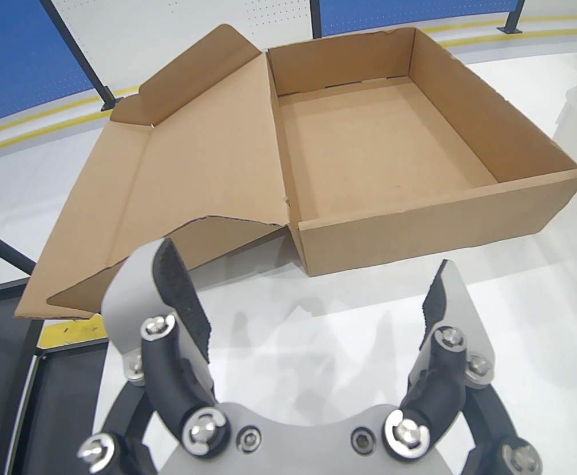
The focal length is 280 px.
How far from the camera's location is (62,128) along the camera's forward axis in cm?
172.5

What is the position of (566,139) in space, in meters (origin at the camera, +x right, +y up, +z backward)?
(0.220, 0.078, -0.203)

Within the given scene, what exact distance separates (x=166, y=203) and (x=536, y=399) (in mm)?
349

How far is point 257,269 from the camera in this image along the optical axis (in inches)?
10.14

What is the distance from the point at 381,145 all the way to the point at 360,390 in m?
0.265

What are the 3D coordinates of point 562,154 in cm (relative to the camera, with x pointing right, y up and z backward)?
(20.7, 6.3, -19.4)

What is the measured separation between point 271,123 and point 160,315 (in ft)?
0.728

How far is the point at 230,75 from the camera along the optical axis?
0.370m

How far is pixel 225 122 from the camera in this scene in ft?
1.013

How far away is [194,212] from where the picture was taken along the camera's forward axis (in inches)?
9.85

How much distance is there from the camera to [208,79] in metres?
0.375

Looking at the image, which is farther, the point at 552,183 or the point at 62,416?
the point at 62,416

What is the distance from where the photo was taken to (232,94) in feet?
1.107

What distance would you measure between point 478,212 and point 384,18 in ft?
6.682

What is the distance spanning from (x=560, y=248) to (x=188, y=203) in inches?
13.16

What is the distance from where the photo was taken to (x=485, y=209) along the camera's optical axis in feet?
0.639

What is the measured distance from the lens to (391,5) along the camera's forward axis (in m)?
1.620

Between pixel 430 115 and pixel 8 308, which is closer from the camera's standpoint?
pixel 430 115

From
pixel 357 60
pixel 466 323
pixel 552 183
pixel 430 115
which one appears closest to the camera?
pixel 466 323

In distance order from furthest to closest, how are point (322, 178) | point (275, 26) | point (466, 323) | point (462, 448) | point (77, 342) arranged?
point (275, 26)
point (77, 342)
point (322, 178)
point (462, 448)
point (466, 323)

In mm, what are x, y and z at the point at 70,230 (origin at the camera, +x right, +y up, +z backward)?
(-245, 8, -300)

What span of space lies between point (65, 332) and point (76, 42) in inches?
67.57
